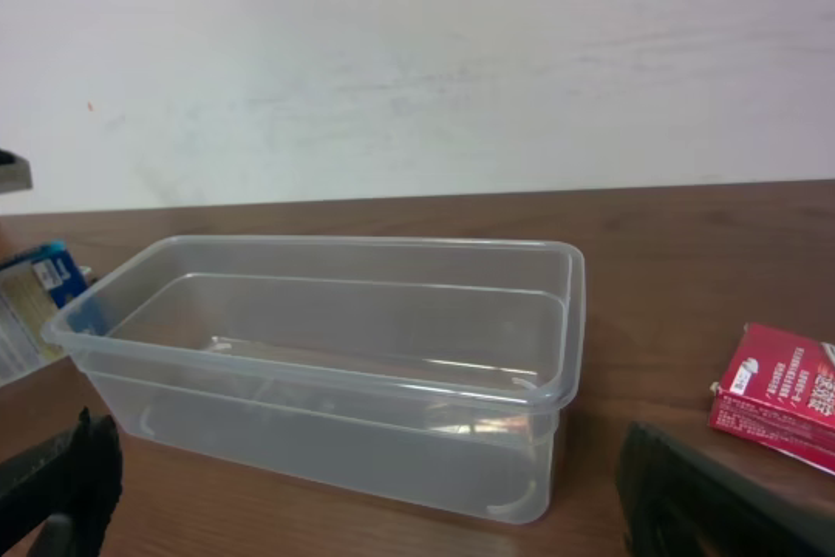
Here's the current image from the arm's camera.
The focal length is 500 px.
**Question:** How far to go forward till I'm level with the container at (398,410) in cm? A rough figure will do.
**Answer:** 11 centimetres.

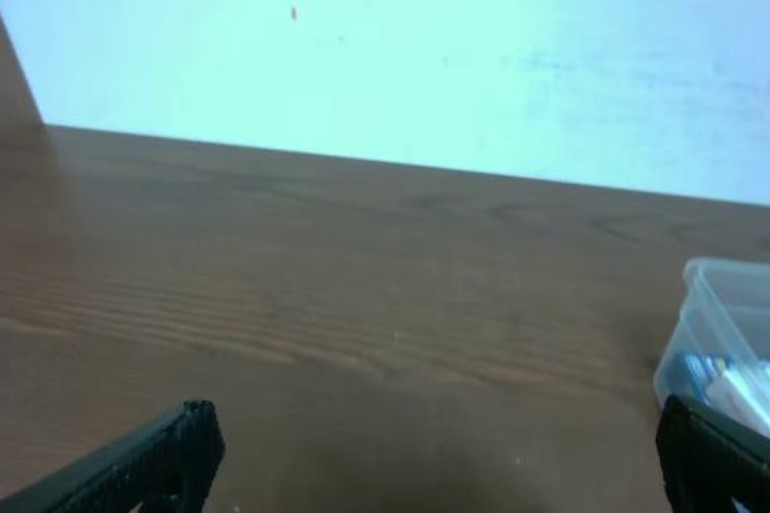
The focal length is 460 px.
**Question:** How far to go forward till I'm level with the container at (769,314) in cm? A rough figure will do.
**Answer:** 20 centimetres.

